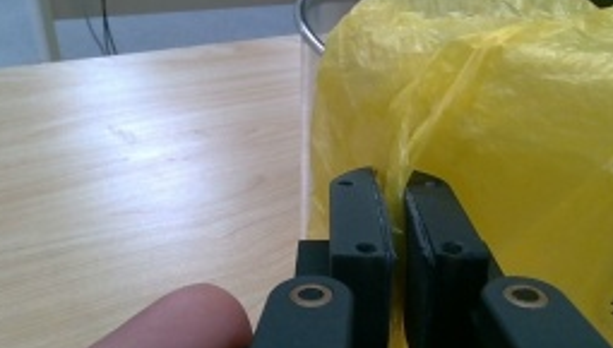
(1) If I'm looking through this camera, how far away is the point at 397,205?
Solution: It's 10.3 centimetres away.
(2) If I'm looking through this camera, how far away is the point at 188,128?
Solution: It's 40.4 centimetres away.
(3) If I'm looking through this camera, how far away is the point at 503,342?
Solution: It's 6.3 centimetres away.
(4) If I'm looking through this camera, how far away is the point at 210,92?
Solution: It's 46.0 centimetres away.
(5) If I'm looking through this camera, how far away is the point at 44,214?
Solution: It's 31.0 centimetres away.
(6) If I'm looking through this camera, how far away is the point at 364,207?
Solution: It's 9.3 centimetres away.
